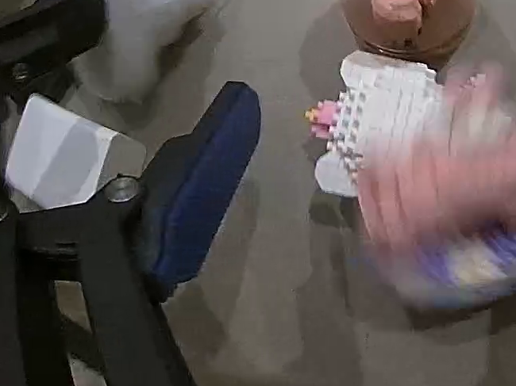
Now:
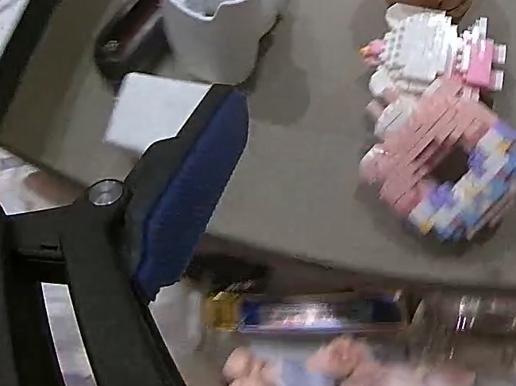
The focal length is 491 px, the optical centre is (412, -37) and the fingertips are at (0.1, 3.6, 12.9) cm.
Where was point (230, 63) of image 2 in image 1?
[123, 84]
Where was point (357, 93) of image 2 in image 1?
[302, 165]
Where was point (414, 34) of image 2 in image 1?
[381, 102]
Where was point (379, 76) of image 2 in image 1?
[331, 161]
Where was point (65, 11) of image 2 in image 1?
out of view
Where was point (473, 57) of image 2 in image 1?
[465, 122]
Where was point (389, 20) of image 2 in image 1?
[345, 76]
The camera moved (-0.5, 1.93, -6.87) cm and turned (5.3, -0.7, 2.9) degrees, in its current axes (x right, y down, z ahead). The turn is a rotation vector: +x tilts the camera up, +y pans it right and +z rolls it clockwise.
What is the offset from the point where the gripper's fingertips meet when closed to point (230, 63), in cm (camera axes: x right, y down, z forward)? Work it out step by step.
Match in image 1: (123, 84)
Lens distortion: too large to triangulate
Depth by eye: about 20.2 cm
Right of the camera: about -8.0 cm
Down from the camera: about 4.4 cm
From the fingertips = (right, down, depth) - fingertips = (-8.0, 4.4, 20.2) - (0.1, 3.6, 12.9) = (-8.1, 0.8, 7.3) cm
Between the fingers? no
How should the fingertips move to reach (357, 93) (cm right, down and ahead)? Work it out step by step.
Match in image 1: (302, 165)
Lens distortion: noticeable, but triangulation still works here
With the camera's turn undone = (302, 165) rotated by (-5.3, 0.7, -2.9) degrees = (315, 225)
Parallax in y = 225 - 93 = 132 px
Pixels from centre = 225 - (-37) = 262 px
Depth = (focal length * move down - pixels from centre * move ahead) / parallax = (491 * 1.93 - 262 * (-6.87)) / 132 = (947.63 - (-1799.94)) / 132 = 2747.57 / 132 = 20.8 cm
Right of the camera: about -2.4 cm
Down from the camera: about 5.7 cm
From the fingertips = (right, down, depth) - fingertips = (-2.4, 5.7, 20.8) - (0.1, 3.6, 12.9) = (-2.5, 2.1, 7.9) cm
Between the fingers? no
